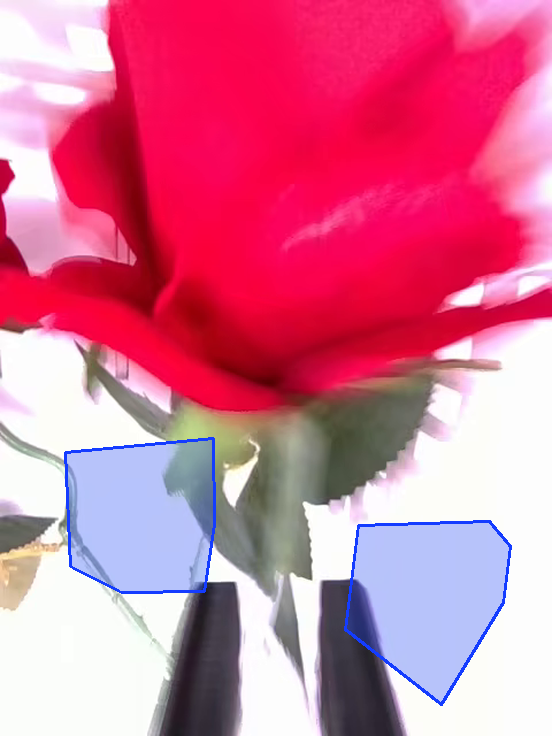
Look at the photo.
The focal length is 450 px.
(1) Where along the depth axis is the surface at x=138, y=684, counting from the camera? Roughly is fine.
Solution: 0.23 meters
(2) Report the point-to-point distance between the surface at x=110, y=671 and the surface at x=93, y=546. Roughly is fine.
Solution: 0.08 meters
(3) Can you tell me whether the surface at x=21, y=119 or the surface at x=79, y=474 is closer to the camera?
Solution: the surface at x=21, y=119
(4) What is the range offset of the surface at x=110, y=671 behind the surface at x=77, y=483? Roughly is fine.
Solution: 0.04 meters
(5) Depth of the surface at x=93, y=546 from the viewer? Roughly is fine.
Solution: 0.20 meters
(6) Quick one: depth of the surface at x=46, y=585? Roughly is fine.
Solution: 0.20 meters
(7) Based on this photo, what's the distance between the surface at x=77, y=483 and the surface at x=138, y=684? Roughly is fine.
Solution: 0.13 meters
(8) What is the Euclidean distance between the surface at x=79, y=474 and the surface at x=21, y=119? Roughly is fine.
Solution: 0.13 meters
